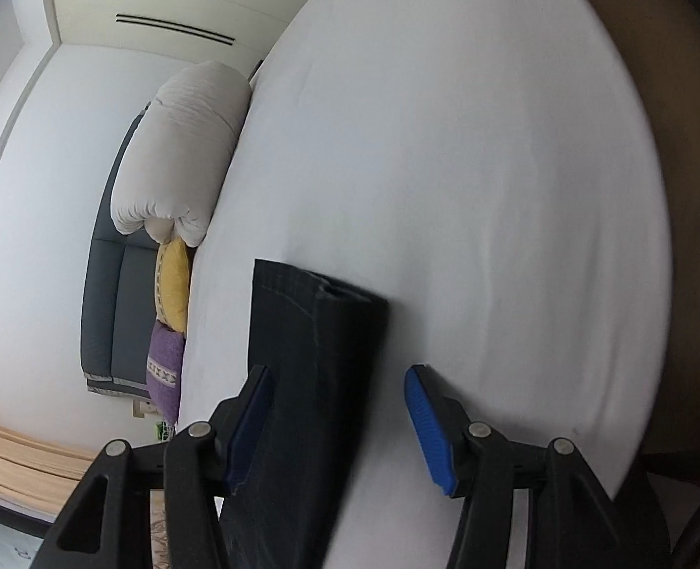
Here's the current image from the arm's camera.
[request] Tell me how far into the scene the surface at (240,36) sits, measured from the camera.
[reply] 148.7 cm
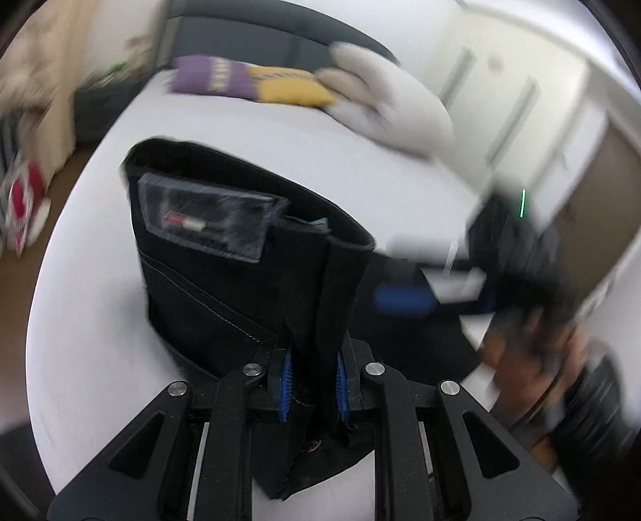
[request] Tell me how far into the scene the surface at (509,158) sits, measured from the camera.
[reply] 170.0 cm
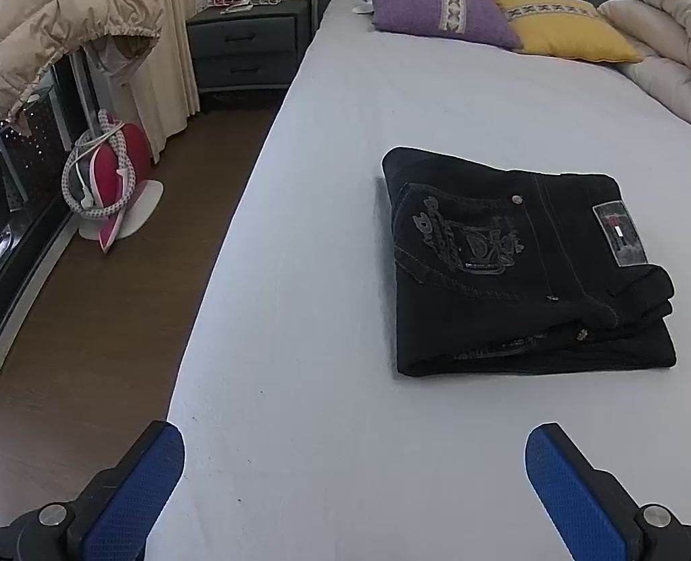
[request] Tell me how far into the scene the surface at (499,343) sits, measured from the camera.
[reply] 29.0 cm
